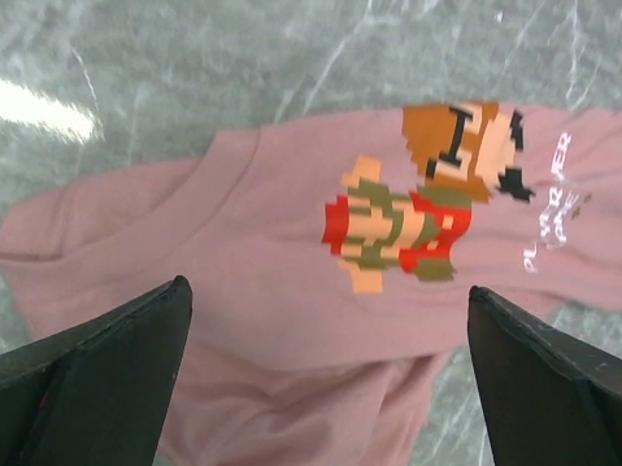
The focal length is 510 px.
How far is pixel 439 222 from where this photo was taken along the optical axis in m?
0.318

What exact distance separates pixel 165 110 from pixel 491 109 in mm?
221

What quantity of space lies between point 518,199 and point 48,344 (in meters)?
0.317

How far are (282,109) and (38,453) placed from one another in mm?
247

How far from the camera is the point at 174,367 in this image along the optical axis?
0.141m

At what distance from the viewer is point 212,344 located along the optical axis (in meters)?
0.284

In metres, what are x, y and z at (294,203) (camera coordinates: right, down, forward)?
(-0.009, -0.017, 0.290)

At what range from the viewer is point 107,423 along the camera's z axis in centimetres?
10.3

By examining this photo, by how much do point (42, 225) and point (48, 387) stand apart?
19.2cm

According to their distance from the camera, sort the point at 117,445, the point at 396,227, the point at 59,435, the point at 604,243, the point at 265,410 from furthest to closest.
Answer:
the point at 604,243
the point at 396,227
the point at 265,410
the point at 117,445
the point at 59,435

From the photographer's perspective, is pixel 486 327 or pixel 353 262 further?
pixel 353 262

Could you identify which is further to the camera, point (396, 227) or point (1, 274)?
point (396, 227)

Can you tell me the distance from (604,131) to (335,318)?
0.302 metres

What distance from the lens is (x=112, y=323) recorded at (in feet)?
0.357

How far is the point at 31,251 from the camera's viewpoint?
0.252 m

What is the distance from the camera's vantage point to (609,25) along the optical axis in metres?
0.430

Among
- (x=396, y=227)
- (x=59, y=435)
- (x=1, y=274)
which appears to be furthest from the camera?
(x=396, y=227)

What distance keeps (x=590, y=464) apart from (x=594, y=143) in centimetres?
40.8

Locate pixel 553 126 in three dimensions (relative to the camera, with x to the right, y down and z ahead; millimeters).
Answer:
(192, -84, 387)

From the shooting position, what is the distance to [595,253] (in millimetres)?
407

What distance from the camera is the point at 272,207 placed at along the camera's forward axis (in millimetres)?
284

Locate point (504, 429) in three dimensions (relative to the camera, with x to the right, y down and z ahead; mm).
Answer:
(44, 44, 111)

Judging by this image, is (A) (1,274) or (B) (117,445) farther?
(A) (1,274)
